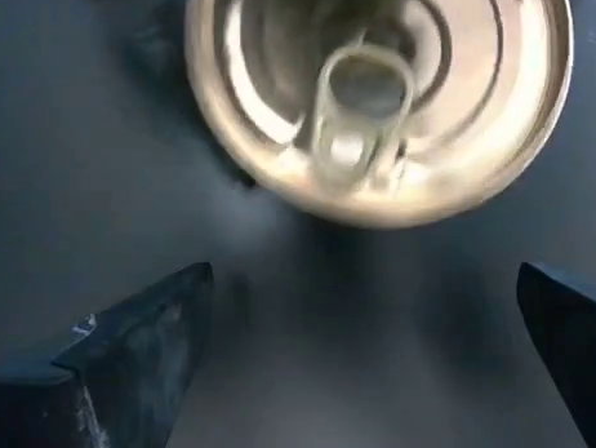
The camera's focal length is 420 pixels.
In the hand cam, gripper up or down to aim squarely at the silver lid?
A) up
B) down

A) up

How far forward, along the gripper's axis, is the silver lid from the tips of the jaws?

0.5cm.

